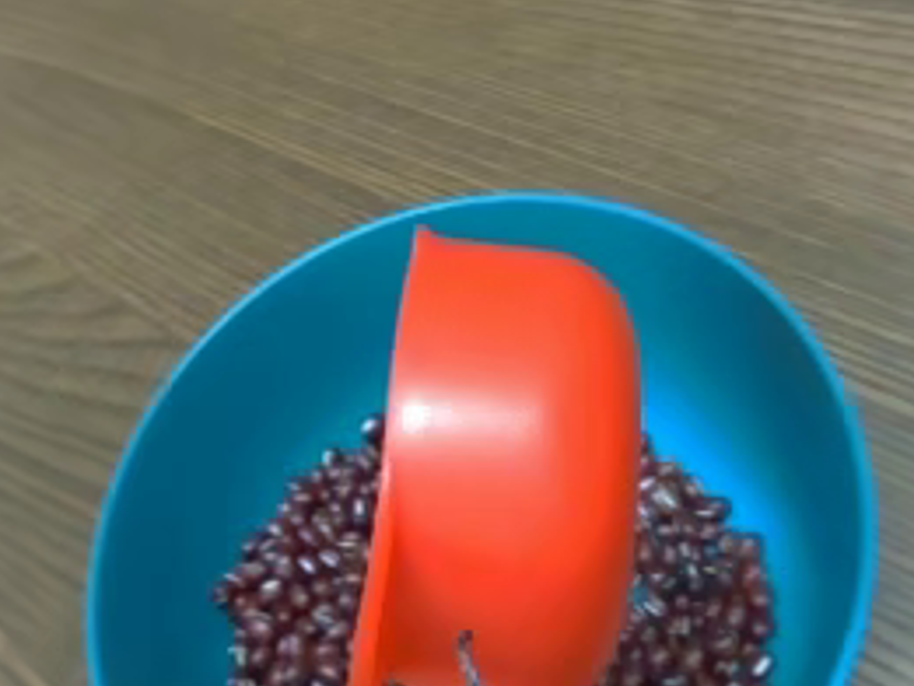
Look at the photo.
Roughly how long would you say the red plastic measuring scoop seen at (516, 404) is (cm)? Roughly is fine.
Roughly 5 cm.
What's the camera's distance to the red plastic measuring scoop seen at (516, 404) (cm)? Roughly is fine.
Roughly 13 cm.
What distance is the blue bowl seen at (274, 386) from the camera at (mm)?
Roughly 299 mm.
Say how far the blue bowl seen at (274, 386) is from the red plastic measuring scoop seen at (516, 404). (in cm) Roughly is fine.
Roughly 18 cm.
